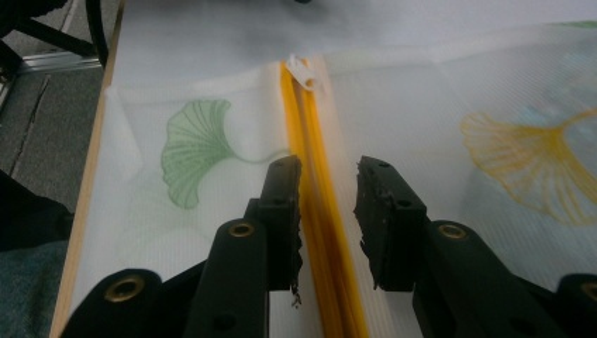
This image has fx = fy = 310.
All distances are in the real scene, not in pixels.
* **est. distance pixel 217,148 to pixel 420,211:** 91 millimetres
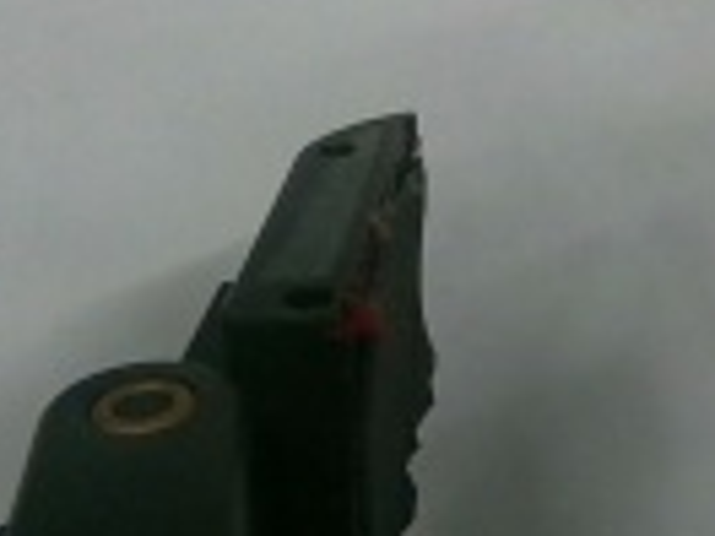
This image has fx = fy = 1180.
* **est. distance pixel 522,311 to pixel 284,365:** 68 millimetres
